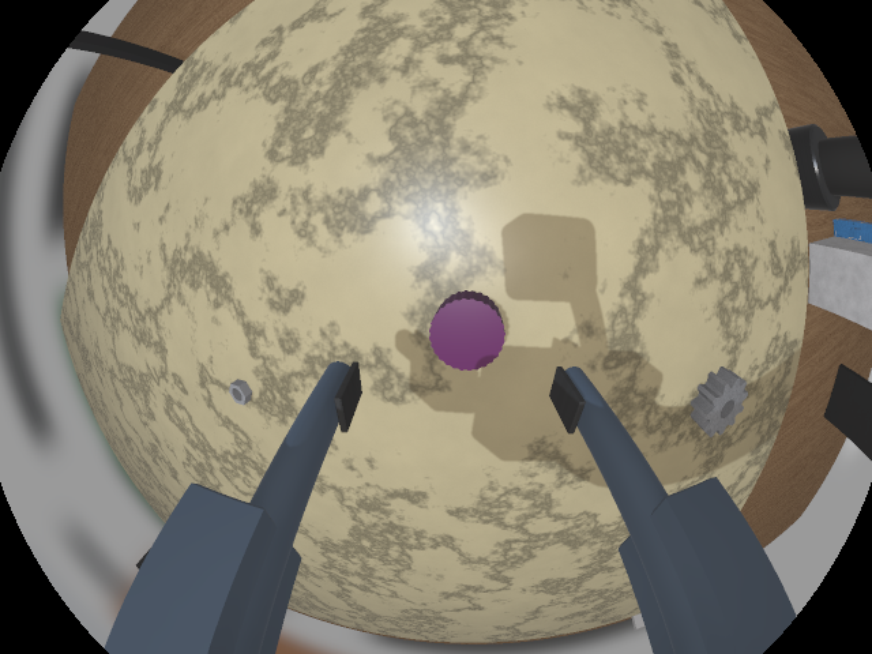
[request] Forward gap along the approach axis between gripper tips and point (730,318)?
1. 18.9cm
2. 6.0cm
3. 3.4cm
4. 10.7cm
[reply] 3
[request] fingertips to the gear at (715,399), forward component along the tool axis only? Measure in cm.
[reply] 0.9cm
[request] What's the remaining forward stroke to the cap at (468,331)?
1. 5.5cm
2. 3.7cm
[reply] 2
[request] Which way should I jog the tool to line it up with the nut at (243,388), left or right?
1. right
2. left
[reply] 2
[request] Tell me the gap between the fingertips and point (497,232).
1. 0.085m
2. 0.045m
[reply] 1
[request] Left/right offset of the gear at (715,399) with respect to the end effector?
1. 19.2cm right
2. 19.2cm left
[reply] 1
